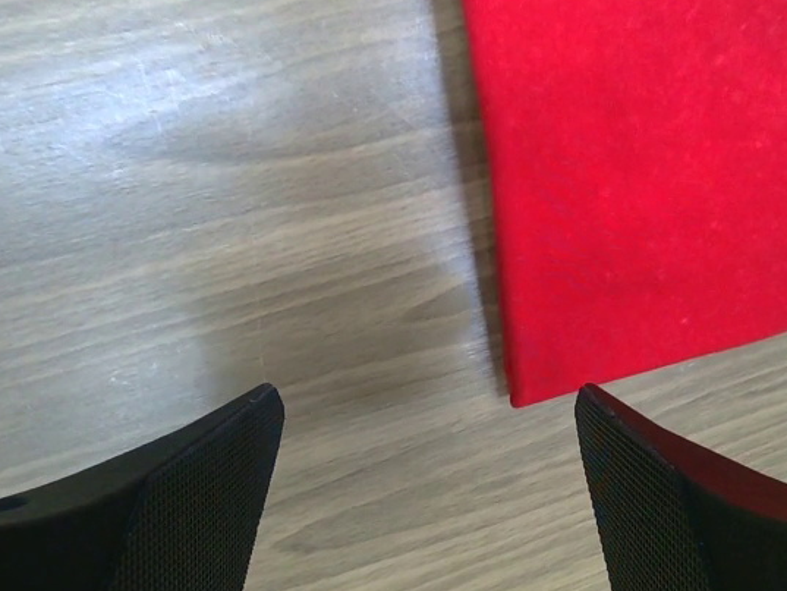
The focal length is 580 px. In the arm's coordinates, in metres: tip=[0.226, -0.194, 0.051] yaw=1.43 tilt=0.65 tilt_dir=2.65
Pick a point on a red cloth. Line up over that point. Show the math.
Red cloth: at (701, 126)
Spot straight below the gripper: (398, 351)
Error right in the image ~ 0.100 m
Error up in the image ~ 0.070 m
Image right, in the arm's axes = (cos(yaw), sin(yaw)) = (cos(1.43), sin(1.43)) = (0.140, 0.990)
Image up, in the arm's axes = (-sin(yaw), cos(yaw)) = (-0.990, 0.140)
Move = error right * image right + error up * image up = 0.100 * (0.140, 0.990) + 0.070 * (-0.990, 0.140) = (-0.055, 0.109) m
Target = tip + move = (0.226, -0.194) + (-0.055, 0.109) = (0.171, -0.085) m
Distance to move = sqrt((-0.055)**2 + 0.109**2) = 0.122 m
Lined up before moving (within 0.02 m)? 0.122 >= 0.02, so no
